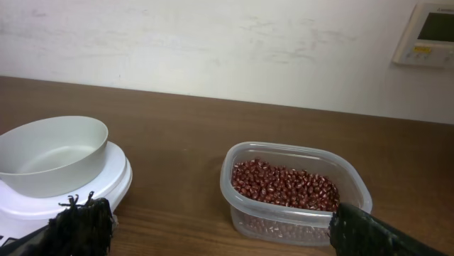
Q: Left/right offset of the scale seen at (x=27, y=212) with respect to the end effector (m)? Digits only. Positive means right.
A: -0.208
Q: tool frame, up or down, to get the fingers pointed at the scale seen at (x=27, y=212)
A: down
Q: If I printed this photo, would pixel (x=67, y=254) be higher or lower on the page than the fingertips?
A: lower
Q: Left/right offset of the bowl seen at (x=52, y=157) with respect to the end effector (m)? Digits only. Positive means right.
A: -0.233
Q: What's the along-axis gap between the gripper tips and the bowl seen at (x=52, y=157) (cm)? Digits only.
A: 18.9
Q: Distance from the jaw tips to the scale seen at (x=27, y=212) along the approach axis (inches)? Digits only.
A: 4.2
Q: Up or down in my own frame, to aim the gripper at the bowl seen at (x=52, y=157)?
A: down
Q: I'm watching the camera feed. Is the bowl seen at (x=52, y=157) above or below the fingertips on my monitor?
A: above
